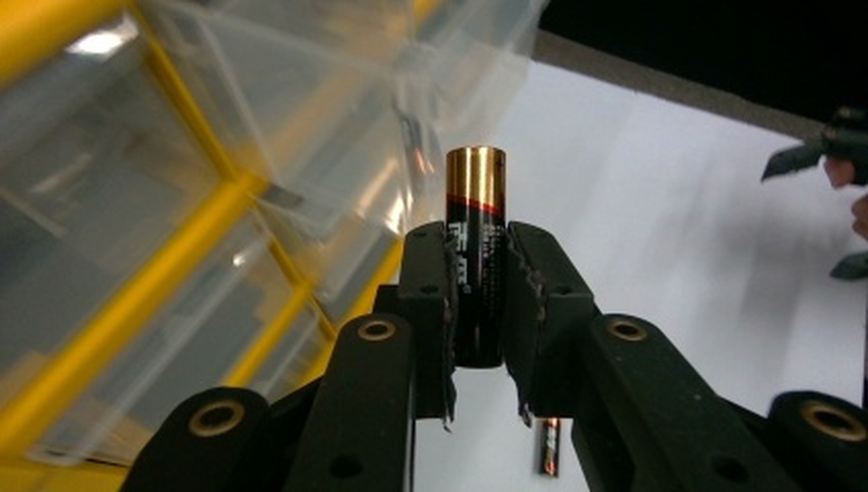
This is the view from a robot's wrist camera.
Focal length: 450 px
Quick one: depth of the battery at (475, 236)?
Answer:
91 mm.
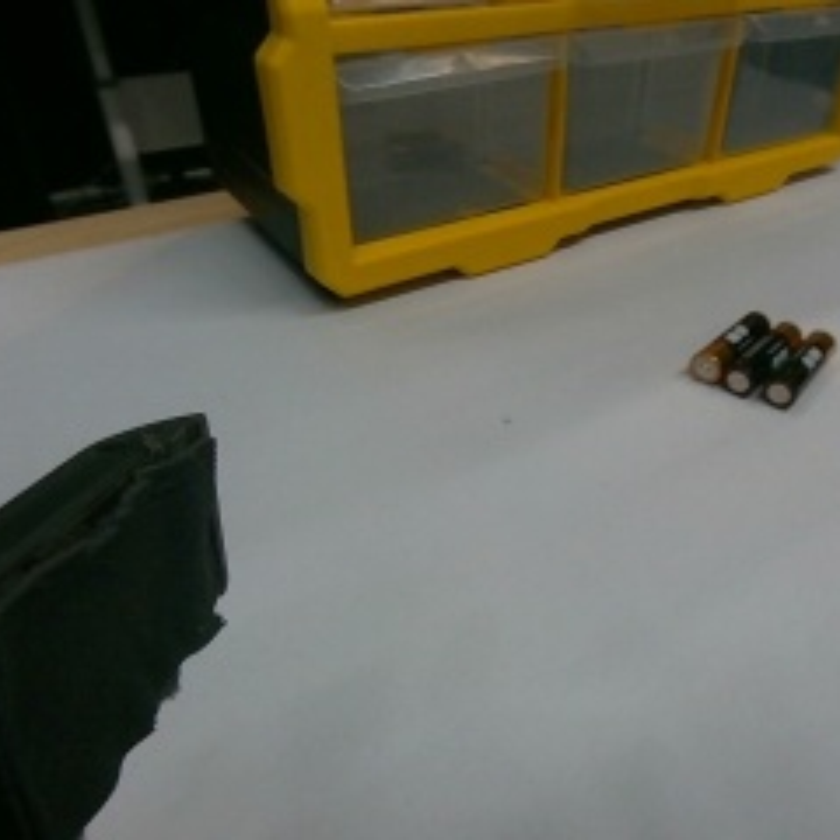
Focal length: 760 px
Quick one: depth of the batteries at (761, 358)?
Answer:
313 mm.
